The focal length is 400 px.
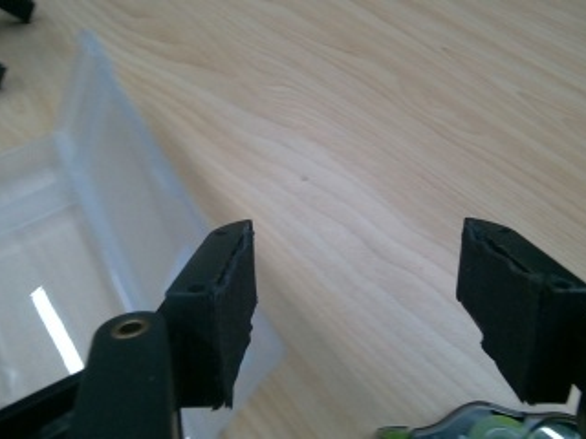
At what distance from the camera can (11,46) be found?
1.125ft

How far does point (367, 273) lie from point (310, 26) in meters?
0.239

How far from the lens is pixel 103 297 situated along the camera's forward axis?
217 mm

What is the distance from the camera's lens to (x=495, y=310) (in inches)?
3.22

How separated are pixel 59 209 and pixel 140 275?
73 mm

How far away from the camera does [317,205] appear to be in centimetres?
24.3

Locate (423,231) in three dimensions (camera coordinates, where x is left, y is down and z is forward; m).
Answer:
(-0.078, 0.007, 0.230)

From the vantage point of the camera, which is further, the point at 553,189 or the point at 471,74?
the point at 471,74

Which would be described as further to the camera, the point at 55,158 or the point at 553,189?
the point at 55,158

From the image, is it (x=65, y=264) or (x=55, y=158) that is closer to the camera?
(x=65, y=264)

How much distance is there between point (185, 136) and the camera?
0.279 metres

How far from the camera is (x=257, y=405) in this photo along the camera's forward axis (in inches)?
7.21

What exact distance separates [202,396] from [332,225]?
167 millimetres

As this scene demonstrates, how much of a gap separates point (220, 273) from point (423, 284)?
0.160m

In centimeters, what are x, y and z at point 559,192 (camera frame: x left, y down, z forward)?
(-17.1, -1.7, 24.2)

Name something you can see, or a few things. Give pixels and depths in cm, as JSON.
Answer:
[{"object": "box", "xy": [46, 247], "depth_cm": 23.5}]

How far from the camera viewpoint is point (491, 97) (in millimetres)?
292

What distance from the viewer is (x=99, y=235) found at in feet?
0.780
